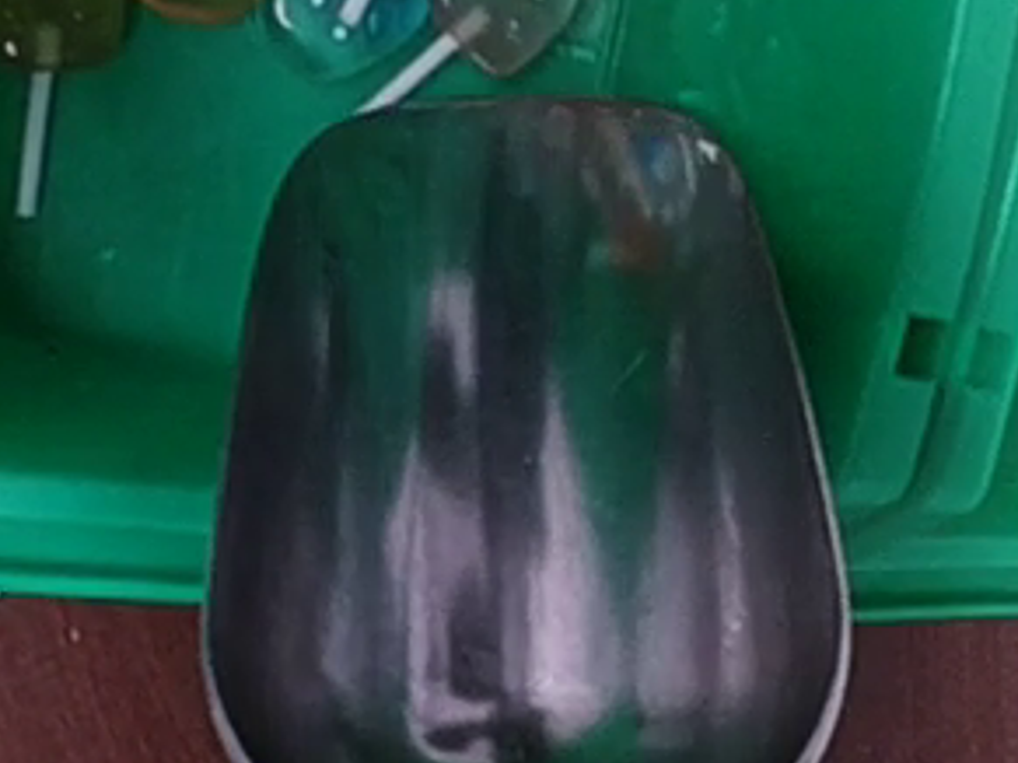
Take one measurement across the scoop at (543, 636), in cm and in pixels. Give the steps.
Actual size ~ 5.8 cm
Opposite edges: (213, 595), (841, 674)
Size in pixels = sqrt((841 - 213)**2 + (674 - 595)**2) = 633 px
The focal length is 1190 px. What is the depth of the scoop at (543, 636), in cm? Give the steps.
Distance from the camera = focal length * actual size / size in pixels = 1190 * 5.8 / 633 = 10.9 cm
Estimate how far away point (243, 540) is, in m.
0.11
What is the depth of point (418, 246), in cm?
12.3
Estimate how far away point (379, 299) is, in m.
0.12
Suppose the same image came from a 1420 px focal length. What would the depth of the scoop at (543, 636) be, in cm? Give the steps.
Distance from the camera = focal length * actual size / size in pixels = 1420 * 5.8 / 633 = 13.0 cm
